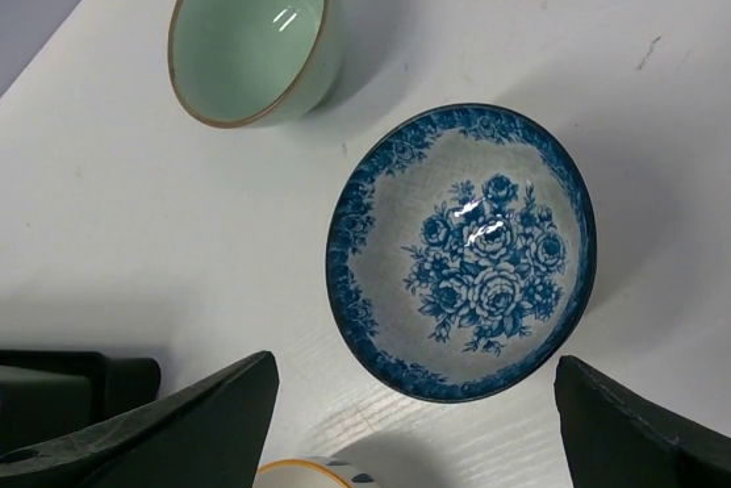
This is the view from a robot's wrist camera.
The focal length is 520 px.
[request] Are the gripper fingertips closer than 20 centimeters to the mint green bowl at [255, 55]? Write 1 for yes and 0 for no.
[reply] 0
[request] The blue-and-white bowl at [463, 236] sits on which side of the fingers, left or right?
[reply] right
[request] Is the gripper going to be short of the blue-and-white bowl at [463, 236] even after moving 20 centimeters in the direction it points? Write 1 for yes and 0 for no.
[reply] 0
